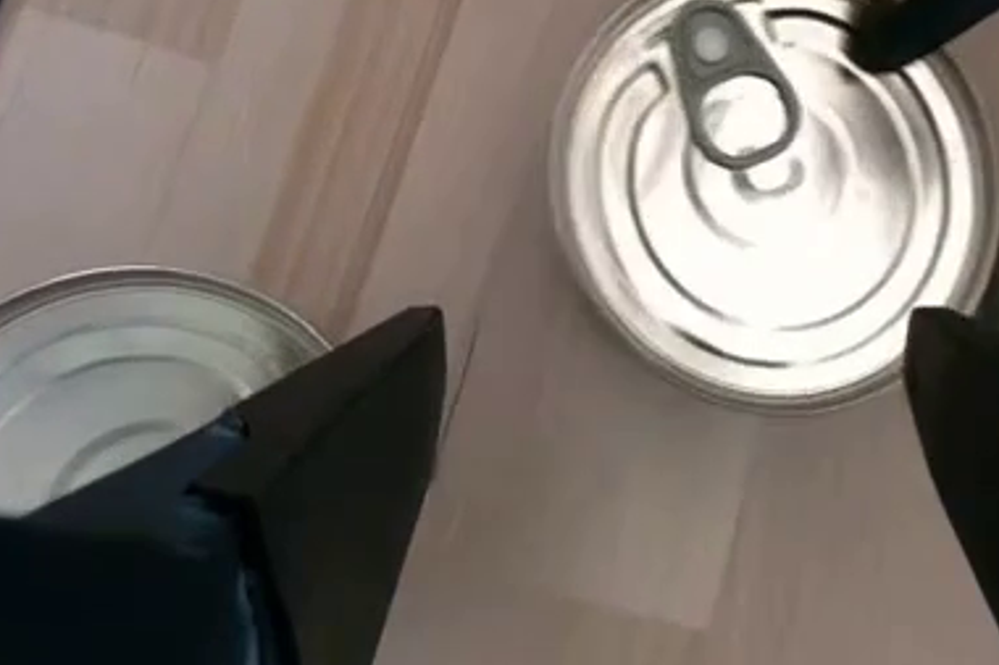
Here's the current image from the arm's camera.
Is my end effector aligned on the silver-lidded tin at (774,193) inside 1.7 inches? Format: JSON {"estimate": true}
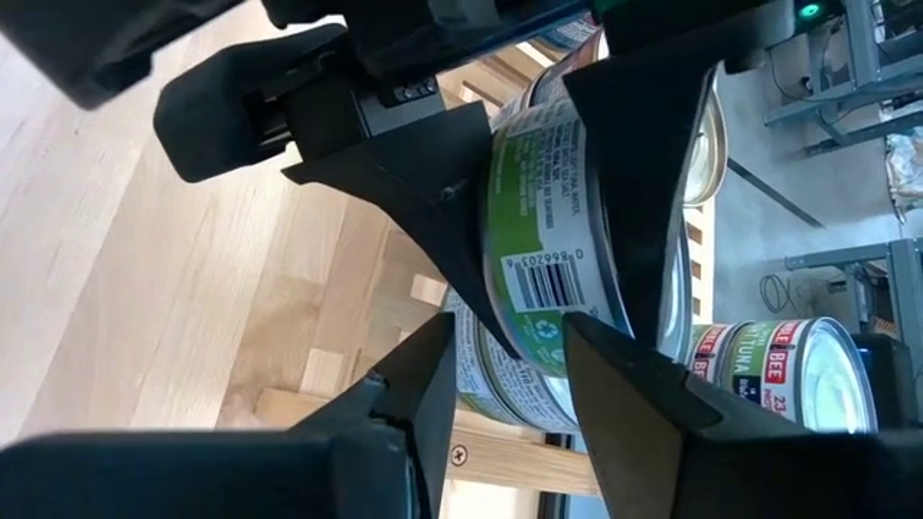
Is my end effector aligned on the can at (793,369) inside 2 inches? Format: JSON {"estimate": false}
